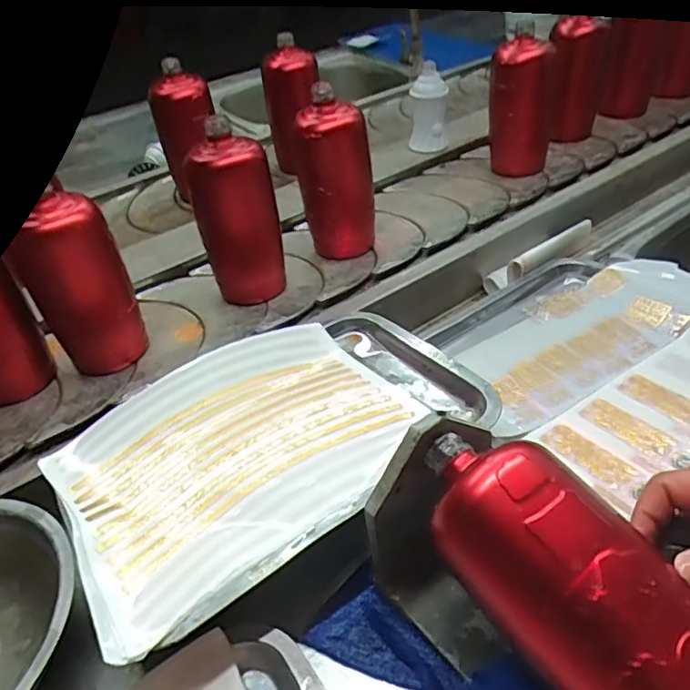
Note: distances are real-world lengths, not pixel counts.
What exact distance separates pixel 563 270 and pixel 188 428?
441 mm

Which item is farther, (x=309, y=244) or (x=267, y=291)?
(x=309, y=244)

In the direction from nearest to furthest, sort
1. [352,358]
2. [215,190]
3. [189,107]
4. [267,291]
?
[352,358]
[215,190]
[267,291]
[189,107]

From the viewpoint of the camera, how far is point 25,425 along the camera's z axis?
52.7cm

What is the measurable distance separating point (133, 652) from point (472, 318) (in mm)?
439

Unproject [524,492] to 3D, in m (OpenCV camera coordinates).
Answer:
(0.085, 0.070, 0.276)

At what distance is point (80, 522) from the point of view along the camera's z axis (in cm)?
39.4

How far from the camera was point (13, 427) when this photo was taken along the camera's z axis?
527mm

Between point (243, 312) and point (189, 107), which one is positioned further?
point (189, 107)

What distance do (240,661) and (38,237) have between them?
0.380 m

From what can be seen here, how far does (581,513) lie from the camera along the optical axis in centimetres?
27.3

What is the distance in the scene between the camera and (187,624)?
1.076 feet

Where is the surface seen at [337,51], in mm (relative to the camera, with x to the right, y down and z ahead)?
(-25, -934, 1860)

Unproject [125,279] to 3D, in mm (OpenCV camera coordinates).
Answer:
(-210, -62, 557)

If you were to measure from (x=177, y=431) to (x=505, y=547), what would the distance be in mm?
285

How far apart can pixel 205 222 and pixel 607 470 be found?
0.445m

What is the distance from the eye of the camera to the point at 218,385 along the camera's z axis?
50.7 centimetres

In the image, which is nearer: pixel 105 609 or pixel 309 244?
pixel 105 609

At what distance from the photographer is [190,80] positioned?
0.797 meters

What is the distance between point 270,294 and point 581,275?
347 millimetres

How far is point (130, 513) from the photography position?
403mm

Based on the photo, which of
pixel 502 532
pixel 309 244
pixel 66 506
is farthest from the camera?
pixel 309 244

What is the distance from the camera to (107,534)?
385 millimetres
